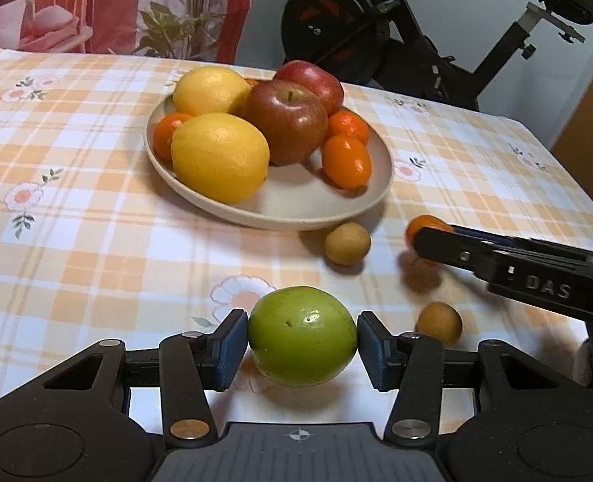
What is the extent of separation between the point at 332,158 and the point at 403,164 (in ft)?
0.342

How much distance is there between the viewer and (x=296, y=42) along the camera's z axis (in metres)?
1.348

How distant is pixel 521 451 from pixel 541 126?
4.877ft

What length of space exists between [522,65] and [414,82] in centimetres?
44.4

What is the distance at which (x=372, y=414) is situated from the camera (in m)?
0.178

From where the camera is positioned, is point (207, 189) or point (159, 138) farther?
point (159, 138)

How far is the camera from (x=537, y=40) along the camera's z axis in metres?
0.998

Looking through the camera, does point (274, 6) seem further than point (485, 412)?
Yes

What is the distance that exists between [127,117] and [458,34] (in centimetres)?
134.9

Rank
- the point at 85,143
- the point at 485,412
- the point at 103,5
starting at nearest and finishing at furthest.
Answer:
the point at 485,412 < the point at 85,143 < the point at 103,5

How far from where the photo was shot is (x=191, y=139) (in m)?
0.214

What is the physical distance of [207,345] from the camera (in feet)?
0.351

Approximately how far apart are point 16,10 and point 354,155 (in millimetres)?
571

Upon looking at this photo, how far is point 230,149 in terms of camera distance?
0.219 m

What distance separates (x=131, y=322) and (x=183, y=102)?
0.554ft

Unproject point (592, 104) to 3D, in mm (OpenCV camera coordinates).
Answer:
(650, -293, 594)

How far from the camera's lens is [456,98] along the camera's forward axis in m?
1.077

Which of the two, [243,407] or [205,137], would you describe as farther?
[205,137]

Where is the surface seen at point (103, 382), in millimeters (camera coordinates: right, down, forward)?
(-44, 32, 73)

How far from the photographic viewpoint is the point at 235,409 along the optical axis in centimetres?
16.5

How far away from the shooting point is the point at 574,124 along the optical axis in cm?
64.7

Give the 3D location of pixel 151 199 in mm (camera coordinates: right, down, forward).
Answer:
(-99, -28, 242)

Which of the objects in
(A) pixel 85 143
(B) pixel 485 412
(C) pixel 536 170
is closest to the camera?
(B) pixel 485 412
